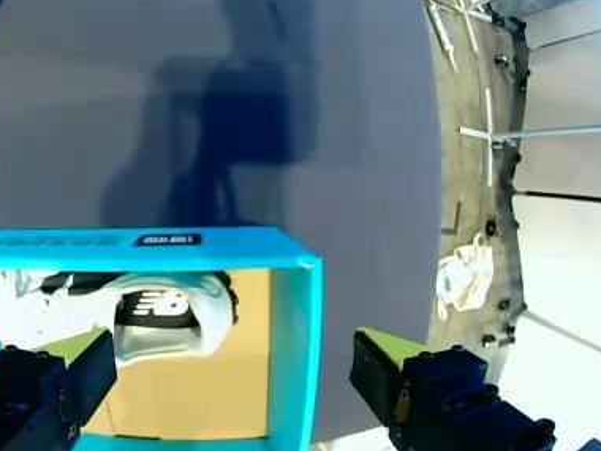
What's the camera's distance to the point at 154,46 (m)?
=> Roughly 0.301 metres.
Judging from the image, how far is the point at 475,86 from the point at 154,46 (m)?
=> Approximately 1.564 metres.
The point at 257,149 or the point at 475,86: which one is nearer the camera?
=> Pretty sure it's the point at 257,149.
Tell me whether the point at 334,132 is closer to the camera than the point at 138,151.
=> no
Please tell me the depth of the point at 275,124 as seen from the camera. Use m.
=> Close to 0.352 metres.
